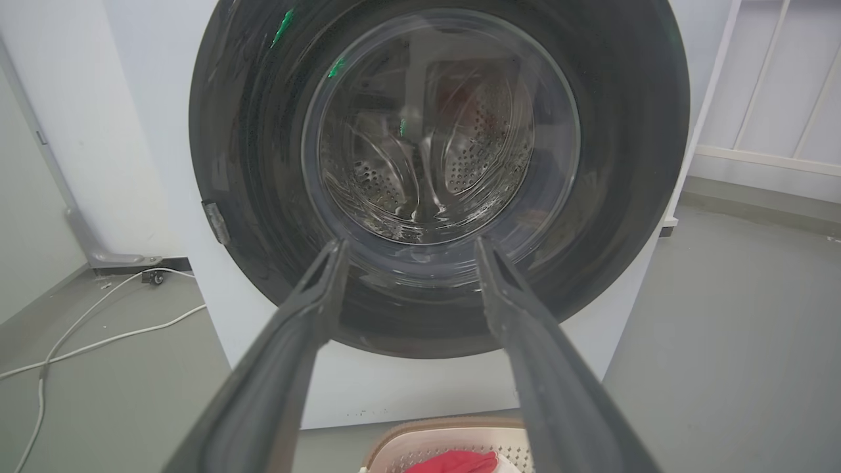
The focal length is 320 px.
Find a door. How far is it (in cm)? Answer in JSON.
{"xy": [263, 164], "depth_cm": 32.3}
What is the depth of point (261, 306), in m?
0.416
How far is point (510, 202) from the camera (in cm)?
43.7
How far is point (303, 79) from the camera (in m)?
0.301
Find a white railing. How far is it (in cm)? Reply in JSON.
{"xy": [759, 157], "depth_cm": 129.4}
